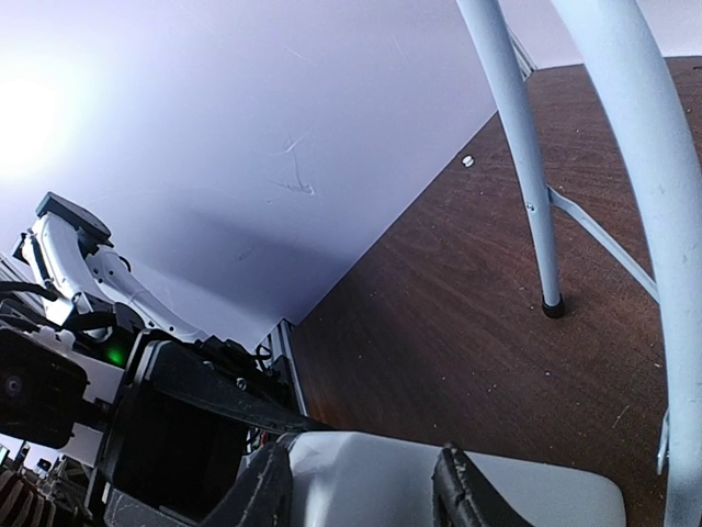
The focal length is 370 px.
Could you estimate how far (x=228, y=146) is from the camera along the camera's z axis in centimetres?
57.4

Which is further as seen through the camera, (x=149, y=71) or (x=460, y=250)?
(x=149, y=71)

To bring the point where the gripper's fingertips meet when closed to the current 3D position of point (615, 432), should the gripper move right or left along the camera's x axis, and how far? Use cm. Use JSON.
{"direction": "right", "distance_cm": 16.5}

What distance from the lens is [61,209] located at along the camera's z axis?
350 mm

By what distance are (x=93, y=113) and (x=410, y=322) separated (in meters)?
0.59

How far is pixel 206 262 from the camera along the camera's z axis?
622 mm

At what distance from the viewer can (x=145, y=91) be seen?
50.1cm

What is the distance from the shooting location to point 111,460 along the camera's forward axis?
0.11 meters

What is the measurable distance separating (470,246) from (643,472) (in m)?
0.31

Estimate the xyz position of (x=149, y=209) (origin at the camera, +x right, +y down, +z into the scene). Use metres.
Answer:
(-0.352, -0.089, 0.565)

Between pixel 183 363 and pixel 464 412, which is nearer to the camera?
pixel 183 363

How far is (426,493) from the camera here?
0.280 ft

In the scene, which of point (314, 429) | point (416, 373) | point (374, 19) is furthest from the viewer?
point (374, 19)

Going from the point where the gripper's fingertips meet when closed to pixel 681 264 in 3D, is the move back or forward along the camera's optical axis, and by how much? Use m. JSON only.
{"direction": "back", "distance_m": 0.050}

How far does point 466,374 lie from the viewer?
12.16 inches

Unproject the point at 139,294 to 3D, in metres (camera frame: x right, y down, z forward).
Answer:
(-0.269, 0.042, 0.407)

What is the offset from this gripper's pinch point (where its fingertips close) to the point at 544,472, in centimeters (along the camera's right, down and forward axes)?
(6.6, 2.2, 1.6)

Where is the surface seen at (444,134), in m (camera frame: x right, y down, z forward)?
(0.168, -0.241, 0.671)

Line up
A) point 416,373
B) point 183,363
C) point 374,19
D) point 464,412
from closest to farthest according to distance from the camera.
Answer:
point 183,363, point 464,412, point 416,373, point 374,19

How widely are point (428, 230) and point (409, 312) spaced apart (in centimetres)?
13.6

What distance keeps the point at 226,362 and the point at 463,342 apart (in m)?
0.28

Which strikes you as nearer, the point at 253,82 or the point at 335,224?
the point at 253,82

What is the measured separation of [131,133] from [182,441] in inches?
22.17

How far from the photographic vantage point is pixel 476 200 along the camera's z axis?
465mm

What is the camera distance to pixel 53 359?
0.10 metres

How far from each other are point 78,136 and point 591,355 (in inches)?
29.39

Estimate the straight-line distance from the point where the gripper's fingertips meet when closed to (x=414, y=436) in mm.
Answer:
241
